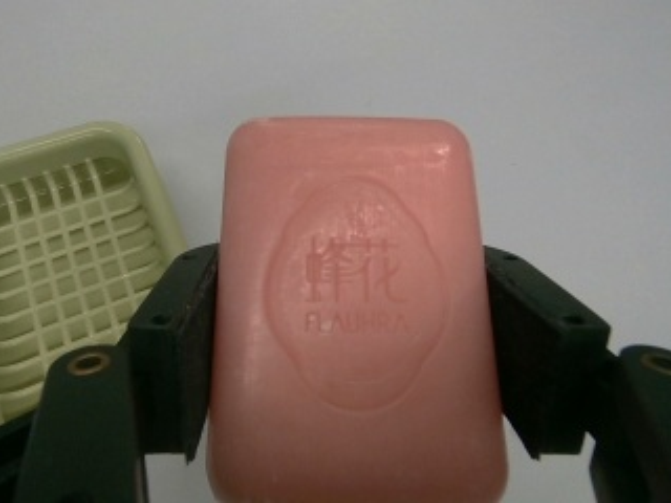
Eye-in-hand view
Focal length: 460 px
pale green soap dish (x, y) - 49,273
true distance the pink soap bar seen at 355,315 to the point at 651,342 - 192 mm
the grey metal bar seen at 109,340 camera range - grey metal bar not visible
